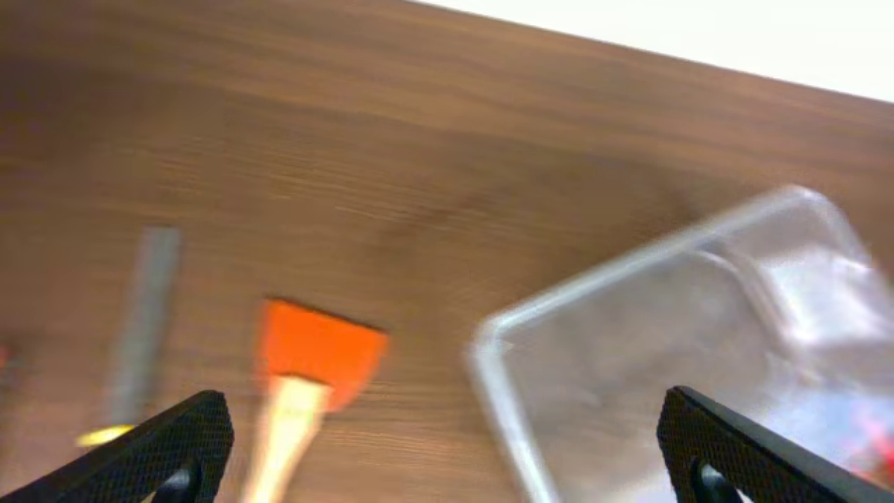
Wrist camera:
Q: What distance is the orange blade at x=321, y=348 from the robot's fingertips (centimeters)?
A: 28.5 cm
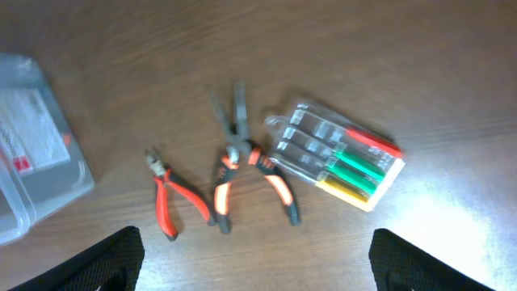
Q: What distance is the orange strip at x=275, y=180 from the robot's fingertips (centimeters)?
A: 17.8 cm
